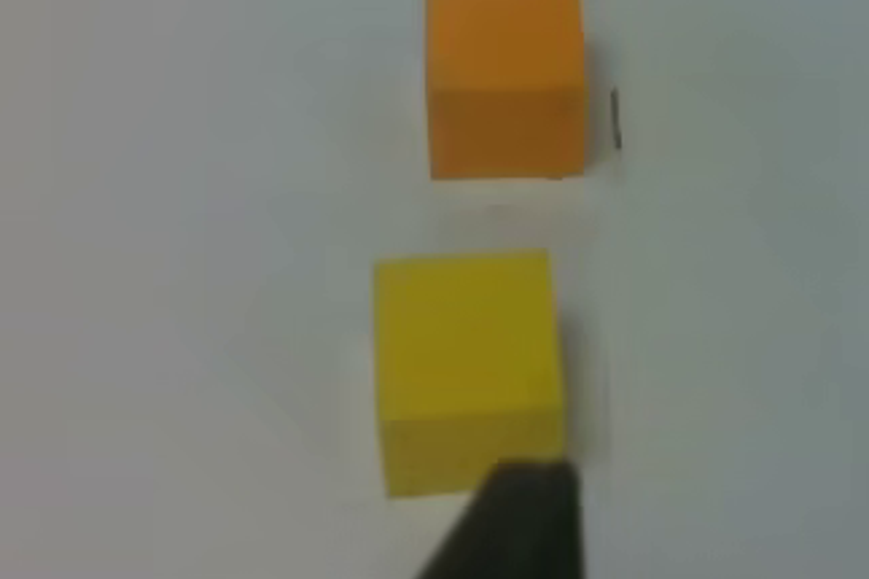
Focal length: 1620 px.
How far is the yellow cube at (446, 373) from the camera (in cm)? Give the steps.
Actual span ~ 3.9 cm
Edges: (374, 379), (559, 366)
Span in pixels = sqrt((559 - 374)**2 + (379 - 366)**2) = 185 px
Depth = focal length * actual span / span in pixels = 1620 * 3.9 / 185 = 34.2 cm
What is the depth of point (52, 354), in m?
0.380
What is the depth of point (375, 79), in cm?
43.8
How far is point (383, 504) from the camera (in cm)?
36.2
